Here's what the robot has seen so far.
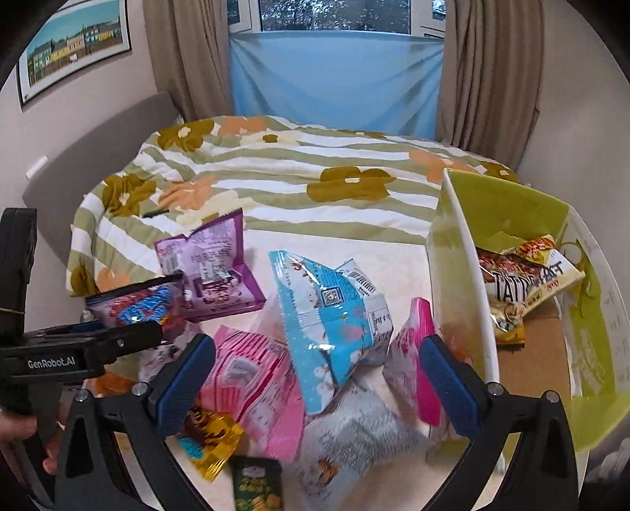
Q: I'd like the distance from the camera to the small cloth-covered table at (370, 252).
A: 0.337 m
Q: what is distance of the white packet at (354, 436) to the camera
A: 0.145 m
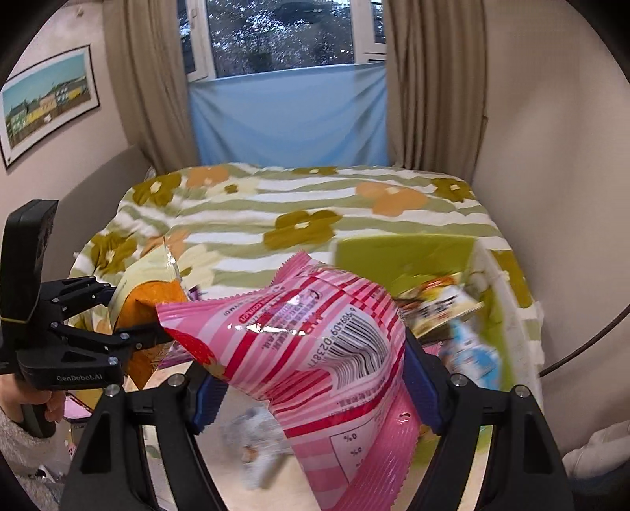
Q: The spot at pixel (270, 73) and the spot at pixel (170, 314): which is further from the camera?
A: the spot at pixel (270, 73)
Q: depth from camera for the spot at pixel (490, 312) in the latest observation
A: 0.299 m
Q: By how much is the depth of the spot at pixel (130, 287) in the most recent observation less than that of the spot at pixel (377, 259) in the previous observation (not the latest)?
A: 0.187 m
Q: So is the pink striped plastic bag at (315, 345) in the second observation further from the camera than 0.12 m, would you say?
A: no
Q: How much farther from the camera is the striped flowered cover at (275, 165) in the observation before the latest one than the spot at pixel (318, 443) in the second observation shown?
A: 0.764 m
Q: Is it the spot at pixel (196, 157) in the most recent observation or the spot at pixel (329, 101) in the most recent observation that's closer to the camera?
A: the spot at pixel (329, 101) in the most recent observation
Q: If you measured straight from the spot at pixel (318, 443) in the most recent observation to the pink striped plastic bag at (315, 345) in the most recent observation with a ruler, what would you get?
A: 0.038 m
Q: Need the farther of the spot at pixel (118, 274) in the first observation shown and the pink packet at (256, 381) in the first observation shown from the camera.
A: the spot at pixel (118, 274) in the first observation shown
